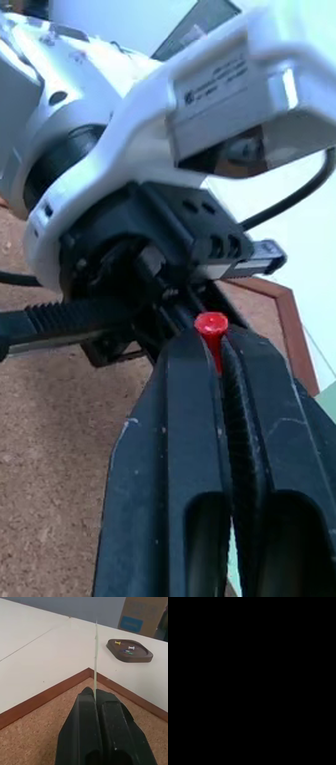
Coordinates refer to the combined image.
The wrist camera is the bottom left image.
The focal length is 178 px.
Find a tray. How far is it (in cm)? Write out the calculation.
Position in the image: (146, 655)
Edges: (109, 649), (151, 652)
Span in the image = sqrt((151 - 109)**2 + (652 - 649)**2) = 42 px
Real span ~ 9.8 cm
Depth = focal length * real span / span in the image = 178 * 9.8 / 42 = 41.5 cm
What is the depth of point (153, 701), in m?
0.275
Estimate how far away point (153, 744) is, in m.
0.194
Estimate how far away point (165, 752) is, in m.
0.187
